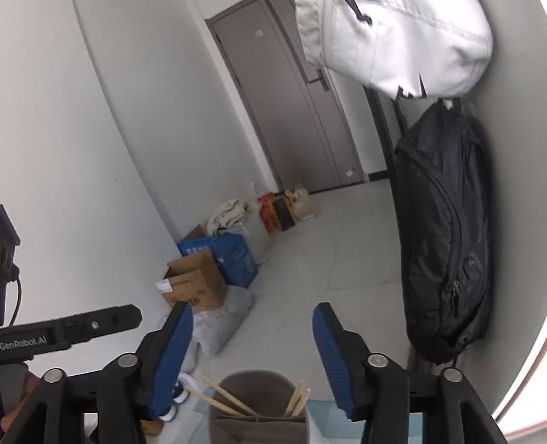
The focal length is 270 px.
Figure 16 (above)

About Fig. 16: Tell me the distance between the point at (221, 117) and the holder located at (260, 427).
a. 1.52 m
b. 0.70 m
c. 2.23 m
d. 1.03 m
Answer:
c. 2.23 m
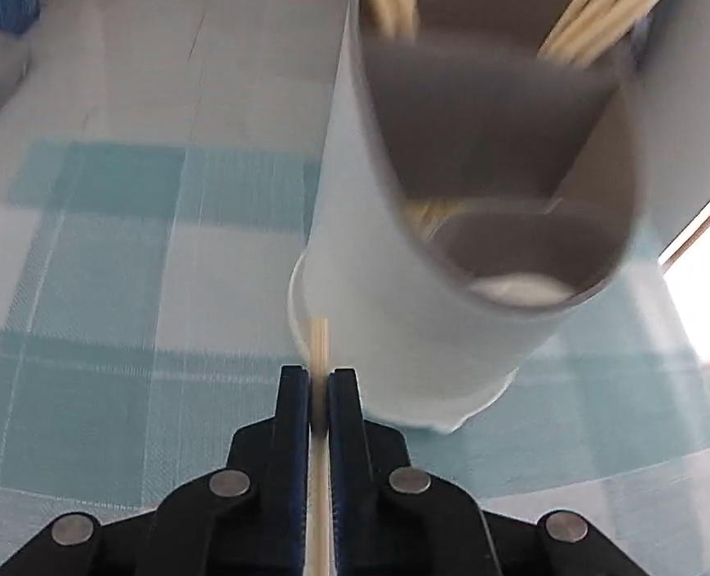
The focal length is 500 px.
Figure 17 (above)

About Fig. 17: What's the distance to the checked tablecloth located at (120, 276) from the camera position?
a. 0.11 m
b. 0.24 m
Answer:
b. 0.24 m
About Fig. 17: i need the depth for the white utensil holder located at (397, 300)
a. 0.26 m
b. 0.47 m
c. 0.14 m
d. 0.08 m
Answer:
c. 0.14 m
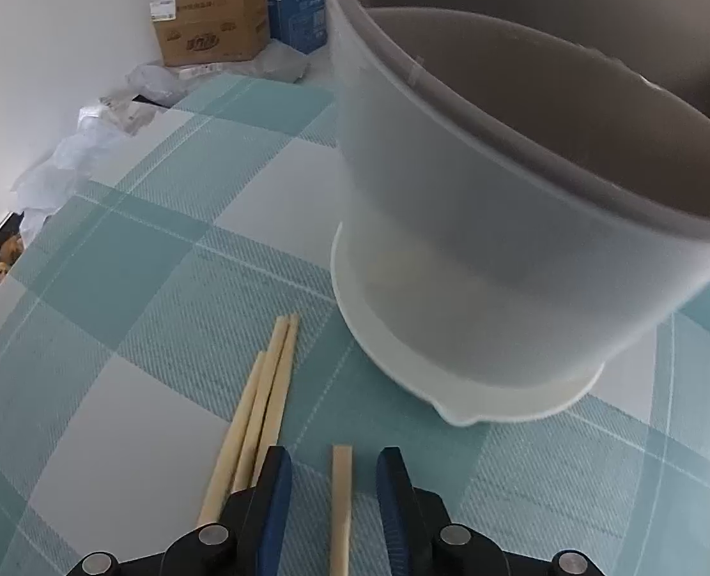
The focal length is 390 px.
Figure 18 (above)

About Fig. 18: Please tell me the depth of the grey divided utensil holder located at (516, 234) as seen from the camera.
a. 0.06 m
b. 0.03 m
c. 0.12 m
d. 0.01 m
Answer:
a. 0.06 m
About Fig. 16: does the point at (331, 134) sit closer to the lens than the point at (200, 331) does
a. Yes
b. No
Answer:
b. No
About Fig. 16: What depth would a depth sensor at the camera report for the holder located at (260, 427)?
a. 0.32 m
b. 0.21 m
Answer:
b. 0.21 m
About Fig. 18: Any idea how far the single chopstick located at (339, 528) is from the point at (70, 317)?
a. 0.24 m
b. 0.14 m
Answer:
b. 0.14 m
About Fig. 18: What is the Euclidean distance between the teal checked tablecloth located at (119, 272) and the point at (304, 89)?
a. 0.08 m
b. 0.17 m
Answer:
b. 0.17 m
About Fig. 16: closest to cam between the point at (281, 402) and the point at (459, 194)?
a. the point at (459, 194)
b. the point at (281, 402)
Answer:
b. the point at (281, 402)
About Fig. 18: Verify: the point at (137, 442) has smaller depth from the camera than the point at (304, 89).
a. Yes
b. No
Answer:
a. Yes
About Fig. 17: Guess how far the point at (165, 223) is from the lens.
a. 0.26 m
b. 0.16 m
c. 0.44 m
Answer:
a. 0.26 m
